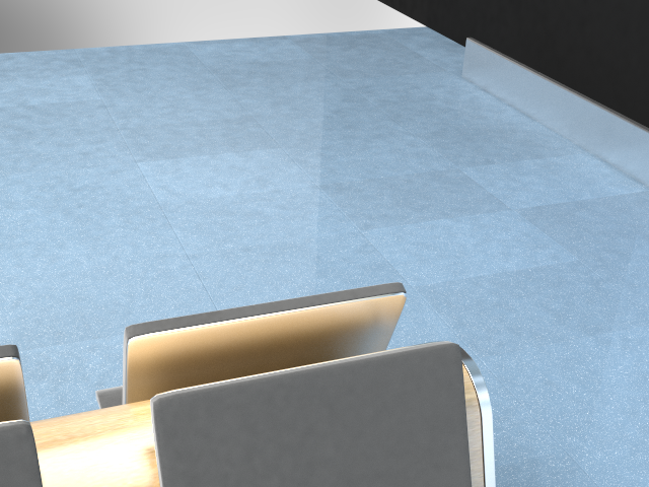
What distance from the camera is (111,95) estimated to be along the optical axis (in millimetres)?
5193

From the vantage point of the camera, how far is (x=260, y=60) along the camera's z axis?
19.5ft

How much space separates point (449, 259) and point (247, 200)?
97 centimetres

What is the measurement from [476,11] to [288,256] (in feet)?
11.1

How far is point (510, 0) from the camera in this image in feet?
19.2

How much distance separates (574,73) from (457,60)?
1002 mm

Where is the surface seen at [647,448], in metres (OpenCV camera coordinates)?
(0.93, 0.59, 2.59)

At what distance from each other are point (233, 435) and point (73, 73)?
4668 mm

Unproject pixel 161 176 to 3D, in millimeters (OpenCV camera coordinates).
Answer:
(-759, -313, 4197)

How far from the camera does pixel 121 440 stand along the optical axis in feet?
4.36

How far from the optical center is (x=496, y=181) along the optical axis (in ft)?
14.2

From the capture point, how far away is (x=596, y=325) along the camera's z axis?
3.19 m

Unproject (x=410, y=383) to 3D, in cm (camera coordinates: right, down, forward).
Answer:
(13, 22, 138)

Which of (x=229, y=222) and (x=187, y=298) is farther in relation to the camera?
(x=229, y=222)

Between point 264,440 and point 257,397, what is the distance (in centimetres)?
7

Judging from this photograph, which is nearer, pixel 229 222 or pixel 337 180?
pixel 229 222

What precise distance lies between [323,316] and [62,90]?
4.14 metres

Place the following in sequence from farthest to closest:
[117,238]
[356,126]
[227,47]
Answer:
[227,47] > [356,126] > [117,238]

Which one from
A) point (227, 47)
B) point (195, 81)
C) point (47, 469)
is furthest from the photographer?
point (227, 47)

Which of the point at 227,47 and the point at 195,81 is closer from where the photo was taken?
the point at 195,81

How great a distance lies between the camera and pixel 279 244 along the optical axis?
3638mm

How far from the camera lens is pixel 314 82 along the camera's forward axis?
5.57m

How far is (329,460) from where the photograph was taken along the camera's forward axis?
1.34 meters
